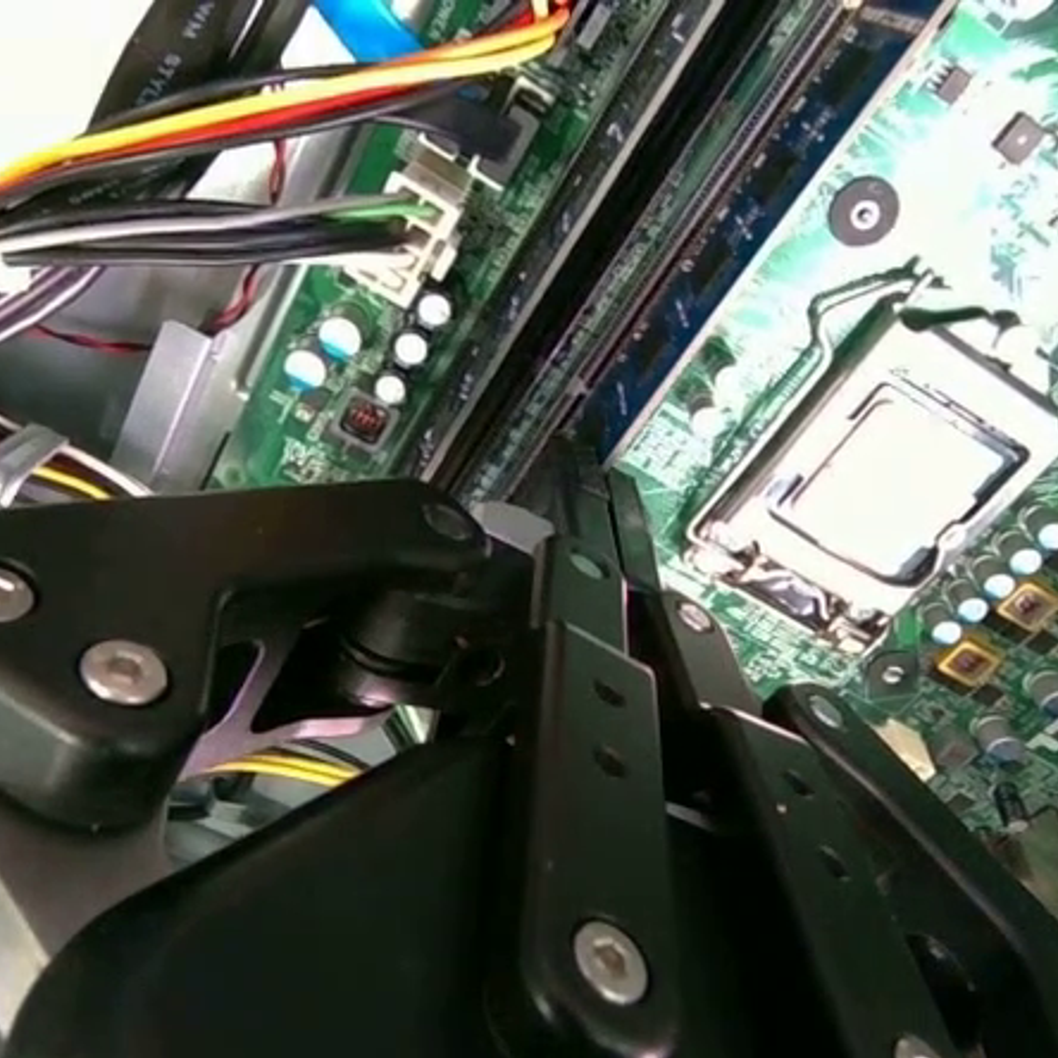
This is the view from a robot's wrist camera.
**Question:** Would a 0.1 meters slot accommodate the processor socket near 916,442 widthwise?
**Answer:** Yep.

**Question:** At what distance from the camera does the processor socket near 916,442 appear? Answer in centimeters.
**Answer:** The depth is 18.3 centimeters.

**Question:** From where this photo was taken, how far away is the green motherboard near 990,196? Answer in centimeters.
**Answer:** Close to 16.1 centimeters.

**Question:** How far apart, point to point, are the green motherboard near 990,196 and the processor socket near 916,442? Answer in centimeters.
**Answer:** I'd say 4.5 centimeters.

